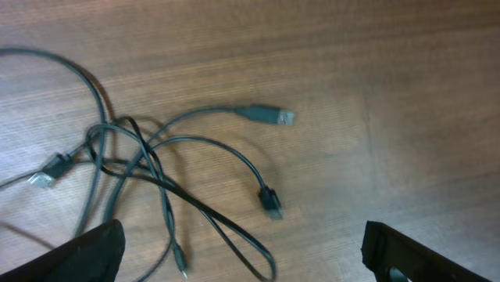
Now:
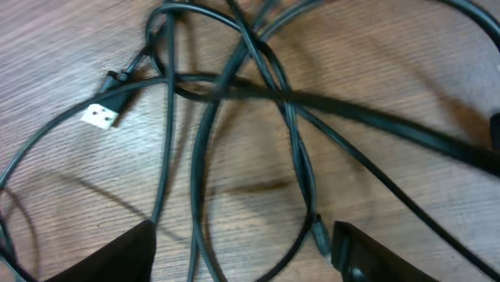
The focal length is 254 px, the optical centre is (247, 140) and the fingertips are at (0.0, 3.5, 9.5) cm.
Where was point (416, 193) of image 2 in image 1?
[231, 233]
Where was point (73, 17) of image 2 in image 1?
[37, 118]
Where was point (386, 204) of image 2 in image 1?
[217, 240]
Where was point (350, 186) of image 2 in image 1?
[199, 229]
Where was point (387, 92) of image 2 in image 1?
[218, 178]
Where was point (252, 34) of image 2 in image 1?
[147, 148]
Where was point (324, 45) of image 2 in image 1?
[187, 151]
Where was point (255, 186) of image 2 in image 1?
[144, 228]
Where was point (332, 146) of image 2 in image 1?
[190, 207]
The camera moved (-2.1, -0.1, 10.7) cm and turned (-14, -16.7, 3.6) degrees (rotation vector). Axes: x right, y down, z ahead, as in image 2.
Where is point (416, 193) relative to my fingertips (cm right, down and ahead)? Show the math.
Same point in image 1: (231, 233)
Lens distortion: small
Without the rotation = (231, 233) rotated by (14, 16.7, -3.6) degrees = (309, 167)
Parallax in x = 309 − 416 = -107 px
Pixels from centre = 309 − 247 = 62 px
Depth = (focal length × move right − pixels from centre × move ahead) ÷ parallax = (254 × (-2.1) − 62 × 10.7) ÷ (-107) = (-533.4 − 663.4) ÷ (-107) = -1196.8 ÷ (-107) = 11.2 cm
Right of the camera = (x − centre x) × depth ÷ focal length = (416 − 247) × 11.2 ÷ 254 = 7.5 cm
Down from the camera = (y − centre y) × depth ÷ focal length = (193 − 140) × 11.2 ÷ 254 = 2.3 cm
From the fingertips = (right, down, depth) − fingertips = (7.5, 2.3, 11.2) − (0.0, 3.5, 9.5) = (7.5, -1.2, 1.7) cm
Is that point where the fingertips would close? no
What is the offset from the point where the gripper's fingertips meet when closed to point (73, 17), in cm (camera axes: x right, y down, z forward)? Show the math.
Same point in image 1: (37, 118)
Lens distortion: small
Without the rotation = (37, 118) rotated by (14, 16.7, -3.6) degrees = (132, 72)
Parallax in x = 132 − 73 = 59 px
Pixels from centre = 132 − 247 = -115 px
Depth = (focal length × move right − pixels from centre × move ahead) ÷ parallax = (254 × (-2.1) − (-115) × 10.7) ÷ 59 = (-533.4 − (-1230.5)) ÷ 59 = 697.1 ÷ 59 = 11.8 cm
Right of the camera = (x − centre x) × depth ÷ focal length = (73 − 247) × 11.8 ÷ 254 = -8.1 cm
Down from the camera = (y − centre y) × depth ÷ focal length = (17 − 140) × 11.8 ÷ 254 = -5.7 cm
From the fingertips = (right, down, depth) − fingertips = (-8.1, -5.7, 11.8) − (0.0, 3.5, 9.5) = (-8.1, -9.2, 2.3) cm
Is that point where the fingertips would close? no
